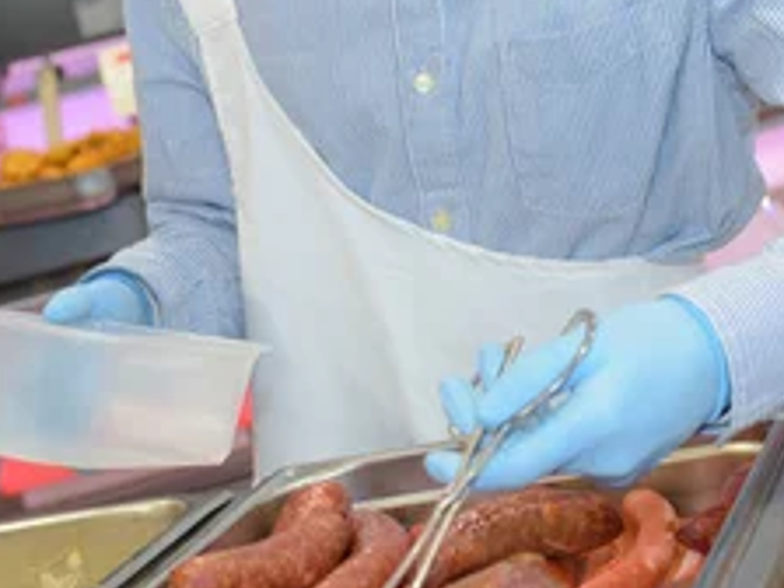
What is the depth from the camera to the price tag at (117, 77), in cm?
407.0
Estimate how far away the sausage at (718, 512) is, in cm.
156.2
